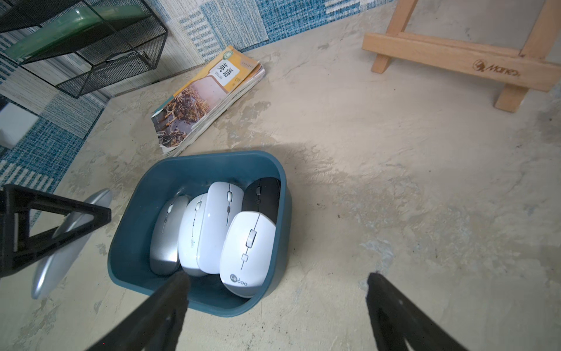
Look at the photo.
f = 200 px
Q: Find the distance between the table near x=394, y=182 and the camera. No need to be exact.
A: 236 mm
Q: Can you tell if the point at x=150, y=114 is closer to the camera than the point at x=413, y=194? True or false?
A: False
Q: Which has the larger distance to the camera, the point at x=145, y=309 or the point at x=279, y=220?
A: The point at x=279, y=220
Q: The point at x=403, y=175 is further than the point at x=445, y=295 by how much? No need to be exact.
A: 55 mm
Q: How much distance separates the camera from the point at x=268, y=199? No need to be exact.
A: 256 mm
